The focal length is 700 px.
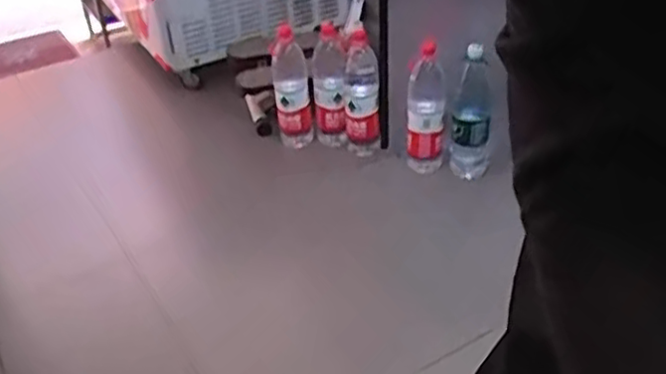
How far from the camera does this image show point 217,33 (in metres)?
2.056

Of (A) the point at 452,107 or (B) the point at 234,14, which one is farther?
(B) the point at 234,14

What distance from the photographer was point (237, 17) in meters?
2.091

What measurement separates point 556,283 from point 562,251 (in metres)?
0.012

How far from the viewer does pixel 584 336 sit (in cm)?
24.7

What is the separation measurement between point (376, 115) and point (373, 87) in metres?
0.071

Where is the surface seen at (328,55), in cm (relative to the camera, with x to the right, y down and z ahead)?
(-1.1, -32.5, 174.0)

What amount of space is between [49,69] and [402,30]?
4.501 ft

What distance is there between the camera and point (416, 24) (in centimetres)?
169.7

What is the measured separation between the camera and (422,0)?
1.694 m

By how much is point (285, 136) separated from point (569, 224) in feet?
5.473

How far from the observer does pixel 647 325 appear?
24.4 centimetres

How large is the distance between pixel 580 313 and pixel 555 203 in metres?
0.040

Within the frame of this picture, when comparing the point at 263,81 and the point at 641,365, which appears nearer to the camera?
the point at 641,365

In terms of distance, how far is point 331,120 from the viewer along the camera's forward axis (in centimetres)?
181.6

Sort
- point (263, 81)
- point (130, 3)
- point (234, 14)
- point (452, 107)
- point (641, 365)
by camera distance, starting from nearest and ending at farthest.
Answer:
point (641, 365)
point (452, 107)
point (263, 81)
point (234, 14)
point (130, 3)

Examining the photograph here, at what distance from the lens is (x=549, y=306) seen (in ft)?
0.823

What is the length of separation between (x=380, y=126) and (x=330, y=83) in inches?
6.43

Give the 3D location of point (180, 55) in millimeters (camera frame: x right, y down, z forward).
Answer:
(-451, -389, 2083)

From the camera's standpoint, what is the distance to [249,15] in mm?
2103

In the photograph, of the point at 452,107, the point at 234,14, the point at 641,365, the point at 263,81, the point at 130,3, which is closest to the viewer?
the point at 641,365

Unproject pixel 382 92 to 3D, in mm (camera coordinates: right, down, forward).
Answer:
(120, -232, 1725)

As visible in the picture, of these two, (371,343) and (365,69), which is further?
(371,343)
